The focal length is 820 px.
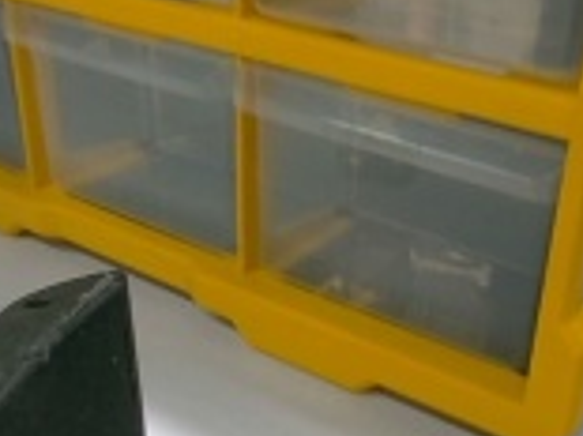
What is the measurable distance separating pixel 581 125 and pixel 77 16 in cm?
19.8

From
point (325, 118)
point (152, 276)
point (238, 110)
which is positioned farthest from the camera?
point (152, 276)

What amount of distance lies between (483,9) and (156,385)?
0.17 meters

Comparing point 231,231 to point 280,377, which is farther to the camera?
point 231,231

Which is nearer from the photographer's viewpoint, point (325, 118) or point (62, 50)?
point (325, 118)

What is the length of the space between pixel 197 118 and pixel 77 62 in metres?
0.07

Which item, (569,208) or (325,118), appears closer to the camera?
(569,208)

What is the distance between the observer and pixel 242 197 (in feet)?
0.98

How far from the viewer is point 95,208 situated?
1.188 ft

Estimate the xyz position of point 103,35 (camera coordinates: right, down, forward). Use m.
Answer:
(-0.066, -0.065, 0.311)

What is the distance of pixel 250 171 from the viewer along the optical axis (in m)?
0.29

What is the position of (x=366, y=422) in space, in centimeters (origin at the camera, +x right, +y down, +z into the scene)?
(2.5, 6.8, 26.9)

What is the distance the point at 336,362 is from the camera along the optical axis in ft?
0.92

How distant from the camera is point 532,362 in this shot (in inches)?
9.24

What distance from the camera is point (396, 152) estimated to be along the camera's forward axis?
241 millimetres

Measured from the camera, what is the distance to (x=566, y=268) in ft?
0.72

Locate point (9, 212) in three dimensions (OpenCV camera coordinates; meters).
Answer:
(-0.121, -0.002, 0.382)

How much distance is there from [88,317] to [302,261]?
21.1 cm

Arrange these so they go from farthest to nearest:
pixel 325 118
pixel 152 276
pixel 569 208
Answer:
1. pixel 152 276
2. pixel 325 118
3. pixel 569 208

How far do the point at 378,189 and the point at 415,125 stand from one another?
36 millimetres

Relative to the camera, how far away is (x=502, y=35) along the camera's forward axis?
0.22 meters

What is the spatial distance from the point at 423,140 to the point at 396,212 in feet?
0.12

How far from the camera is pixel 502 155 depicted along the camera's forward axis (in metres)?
0.22
